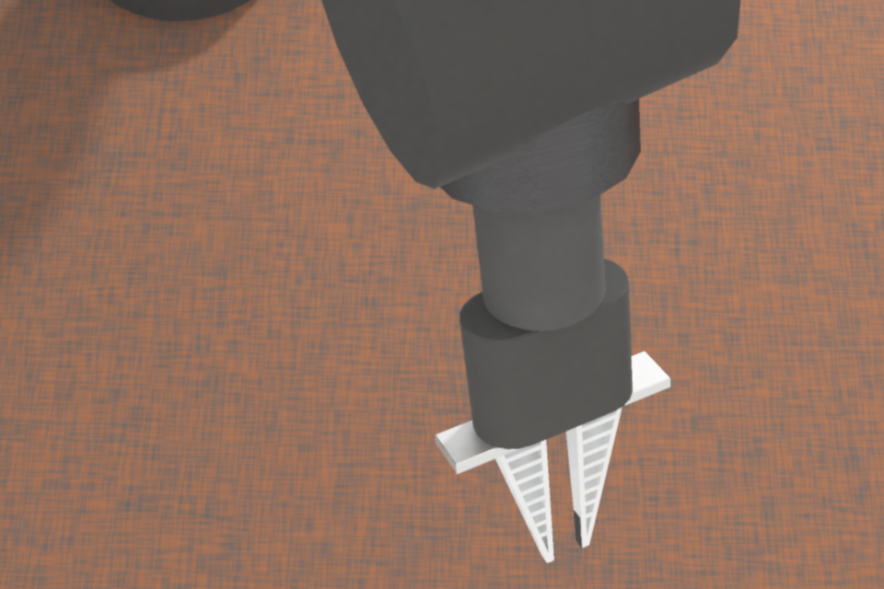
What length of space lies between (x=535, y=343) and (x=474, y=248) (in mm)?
288

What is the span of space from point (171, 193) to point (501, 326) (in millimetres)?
356

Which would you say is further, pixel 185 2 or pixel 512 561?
pixel 185 2

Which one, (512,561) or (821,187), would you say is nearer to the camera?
(512,561)

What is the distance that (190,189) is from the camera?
2.995 ft

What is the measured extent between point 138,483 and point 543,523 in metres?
0.253

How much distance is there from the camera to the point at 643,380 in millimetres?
673

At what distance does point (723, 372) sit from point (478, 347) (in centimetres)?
29.3

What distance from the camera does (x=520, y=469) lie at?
0.672m

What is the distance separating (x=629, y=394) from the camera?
0.661 metres

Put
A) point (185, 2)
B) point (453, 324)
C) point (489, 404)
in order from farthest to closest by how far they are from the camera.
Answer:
point (185, 2) > point (453, 324) > point (489, 404)

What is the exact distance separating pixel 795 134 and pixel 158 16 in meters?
0.403

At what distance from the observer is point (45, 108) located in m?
0.935

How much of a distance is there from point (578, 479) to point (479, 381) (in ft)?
0.307

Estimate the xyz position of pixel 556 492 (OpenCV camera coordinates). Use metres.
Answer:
(0.063, 0.109, 0.838)

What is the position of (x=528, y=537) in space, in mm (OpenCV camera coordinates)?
(47, 132, 827)

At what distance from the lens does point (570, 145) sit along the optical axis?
0.539 metres

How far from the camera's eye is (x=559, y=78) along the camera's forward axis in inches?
19.91

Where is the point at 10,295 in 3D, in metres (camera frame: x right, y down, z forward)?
(-0.250, 0.001, 0.881)

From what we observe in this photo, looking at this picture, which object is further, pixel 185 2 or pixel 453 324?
pixel 185 2

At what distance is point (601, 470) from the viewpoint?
69.8 centimetres

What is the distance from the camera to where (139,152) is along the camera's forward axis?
92.3cm

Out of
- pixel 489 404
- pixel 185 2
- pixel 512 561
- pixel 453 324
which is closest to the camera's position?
pixel 489 404
